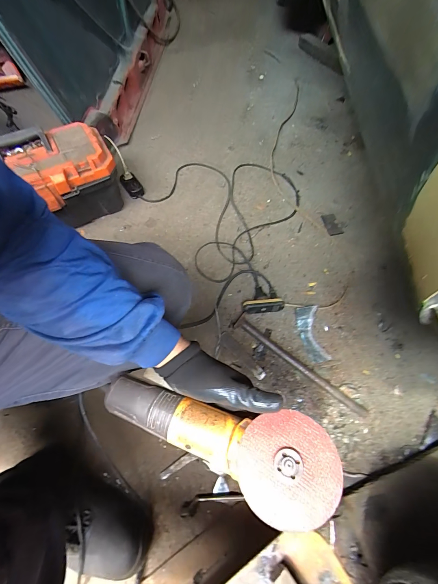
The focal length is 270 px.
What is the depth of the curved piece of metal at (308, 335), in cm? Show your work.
Endpoints: (303, 306), (319, 363)
True span ≈ 15.0 cm
Apparent span = √((319 - 303)² + (363 - 306)²) = 59 px
Depth = focal length × true span / apparent span = 270 × 15.0 / 59 = 68.6 cm
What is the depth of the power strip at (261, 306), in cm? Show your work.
Endpoints: (241, 308), (285, 304)
True span ≈ 11.6 cm
Apparent span = √((285 - 241)² + (308 - 304)²) = 44 px
Depth = focal length × true span / apparent span = 270 × 11.6 / 44 = 71.2 cm
